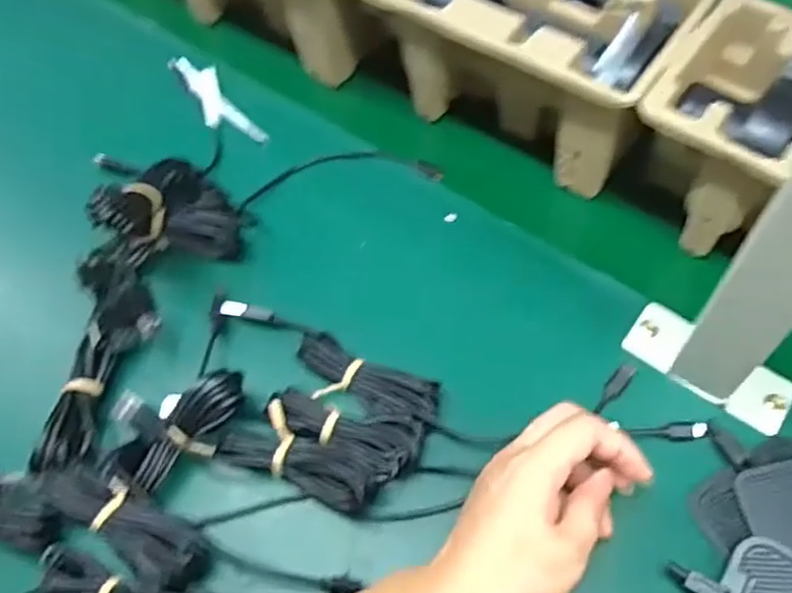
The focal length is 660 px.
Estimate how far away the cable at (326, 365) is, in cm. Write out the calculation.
Edges: (211, 316), (438, 417)
Physical size ≈ 14.8 cm
Size in the image = √((438 - 211)² + (417 - 316)²) = 248 px
Depth = focal length × physical size / size in the image = 660 × 14.8 / 248 = 39.4 cm
